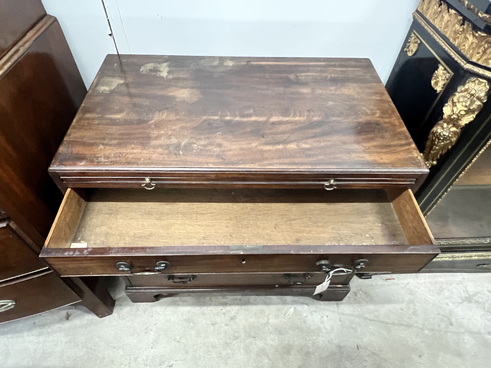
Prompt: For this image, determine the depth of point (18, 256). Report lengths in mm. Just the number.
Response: 770

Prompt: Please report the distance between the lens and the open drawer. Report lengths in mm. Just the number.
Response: 825

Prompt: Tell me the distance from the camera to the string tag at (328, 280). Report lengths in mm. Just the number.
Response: 806

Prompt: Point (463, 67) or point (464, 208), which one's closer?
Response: point (463, 67)

